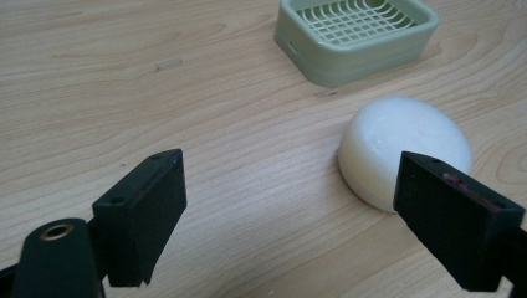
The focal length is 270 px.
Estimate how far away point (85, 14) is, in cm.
24.3
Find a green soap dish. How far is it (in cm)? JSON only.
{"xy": [379, 46], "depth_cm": 20.4}
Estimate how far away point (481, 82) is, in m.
0.230
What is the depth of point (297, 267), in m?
0.137
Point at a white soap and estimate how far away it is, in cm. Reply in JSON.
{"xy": [398, 126], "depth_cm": 14.5}
